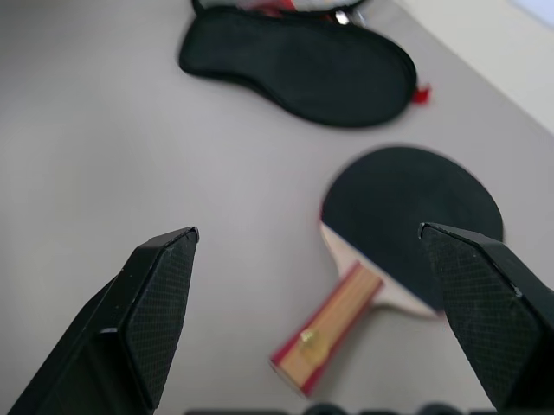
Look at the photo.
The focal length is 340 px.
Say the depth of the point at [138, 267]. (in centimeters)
approximately 7.3 centimeters
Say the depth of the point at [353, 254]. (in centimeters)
approximately 26.4 centimeters
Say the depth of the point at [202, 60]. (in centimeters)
approximately 37.4 centimeters
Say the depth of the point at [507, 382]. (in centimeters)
approximately 6.7 centimeters
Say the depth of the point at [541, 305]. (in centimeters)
approximately 6.2 centimeters
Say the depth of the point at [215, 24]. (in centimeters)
approximately 41.0 centimeters
